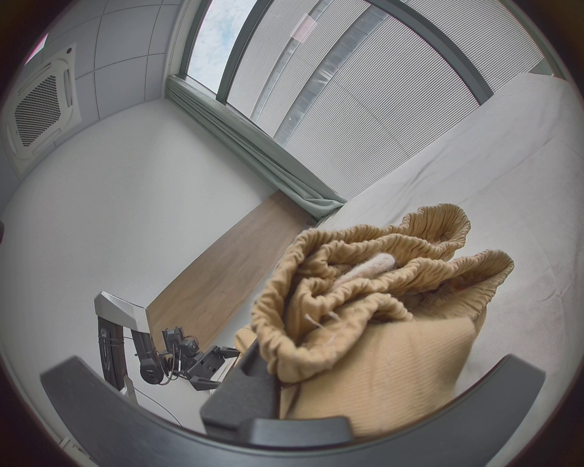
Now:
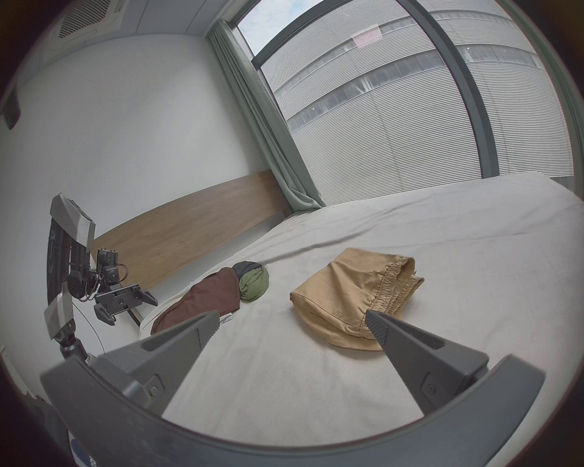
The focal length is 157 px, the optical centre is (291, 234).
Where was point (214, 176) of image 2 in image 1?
[229, 217]
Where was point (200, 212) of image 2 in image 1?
[230, 257]
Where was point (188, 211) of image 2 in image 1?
[218, 260]
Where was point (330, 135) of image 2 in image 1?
[320, 132]
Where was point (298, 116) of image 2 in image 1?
[280, 131]
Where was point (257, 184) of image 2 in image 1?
[272, 208]
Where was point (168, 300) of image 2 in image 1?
hidden
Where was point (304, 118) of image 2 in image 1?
[286, 131]
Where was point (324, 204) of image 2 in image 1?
[344, 200]
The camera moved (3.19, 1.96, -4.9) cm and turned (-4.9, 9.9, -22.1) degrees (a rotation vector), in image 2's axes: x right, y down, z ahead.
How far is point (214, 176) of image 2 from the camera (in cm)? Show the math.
In image 1: (229, 217)
Lens distortion: too large to triangulate
Estimated depth ≈ 104.7 cm
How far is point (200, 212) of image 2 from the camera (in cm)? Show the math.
In image 1: (230, 257)
Lens distortion: too large to triangulate
Estimated depth ≈ 92.8 cm
